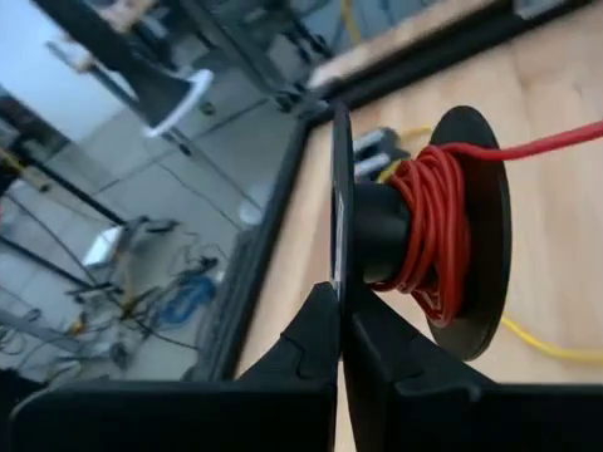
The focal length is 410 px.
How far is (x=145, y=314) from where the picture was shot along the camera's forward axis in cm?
212.8

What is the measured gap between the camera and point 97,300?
2.63 metres

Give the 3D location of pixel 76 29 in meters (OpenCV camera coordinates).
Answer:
(-0.828, -0.722, 1.489)

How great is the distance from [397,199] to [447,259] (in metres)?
0.02

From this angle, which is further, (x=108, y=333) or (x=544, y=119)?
(x=108, y=333)

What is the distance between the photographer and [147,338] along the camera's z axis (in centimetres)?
198.3

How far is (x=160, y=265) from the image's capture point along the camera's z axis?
7.839 feet

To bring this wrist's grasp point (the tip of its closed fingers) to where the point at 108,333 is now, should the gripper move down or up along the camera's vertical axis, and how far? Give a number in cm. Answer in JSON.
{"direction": "down", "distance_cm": 58.1}

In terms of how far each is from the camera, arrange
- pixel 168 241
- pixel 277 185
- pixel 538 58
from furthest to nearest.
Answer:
pixel 168 241 > pixel 277 185 > pixel 538 58

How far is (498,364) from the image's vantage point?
24.8cm

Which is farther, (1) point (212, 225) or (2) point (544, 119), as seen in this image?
(1) point (212, 225)

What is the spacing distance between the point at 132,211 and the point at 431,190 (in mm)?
3478

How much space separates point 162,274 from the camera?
229.6 cm

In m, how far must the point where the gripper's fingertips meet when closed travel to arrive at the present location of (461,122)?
0.06

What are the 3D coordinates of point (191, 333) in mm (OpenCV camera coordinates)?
(-480, 469, 1772)

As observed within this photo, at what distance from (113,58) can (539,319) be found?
1723 mm

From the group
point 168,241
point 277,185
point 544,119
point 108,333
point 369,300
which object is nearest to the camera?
point 369,300

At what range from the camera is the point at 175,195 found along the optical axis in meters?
2.92

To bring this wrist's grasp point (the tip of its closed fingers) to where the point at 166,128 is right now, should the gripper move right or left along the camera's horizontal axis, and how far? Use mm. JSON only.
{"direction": "left", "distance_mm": 557}

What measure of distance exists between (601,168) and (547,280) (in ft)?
0.31

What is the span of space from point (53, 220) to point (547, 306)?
3.37m

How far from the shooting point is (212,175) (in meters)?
2.72

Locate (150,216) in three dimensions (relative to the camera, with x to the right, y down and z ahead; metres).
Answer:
(-1.107, -0.069, 2.978)

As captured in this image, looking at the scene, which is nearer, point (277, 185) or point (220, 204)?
point (277, 185)

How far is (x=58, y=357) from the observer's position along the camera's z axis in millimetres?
2311

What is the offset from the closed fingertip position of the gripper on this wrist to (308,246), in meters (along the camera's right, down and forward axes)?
(-0.003, 0.002, 0.324)

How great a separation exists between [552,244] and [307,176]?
0.31 meters
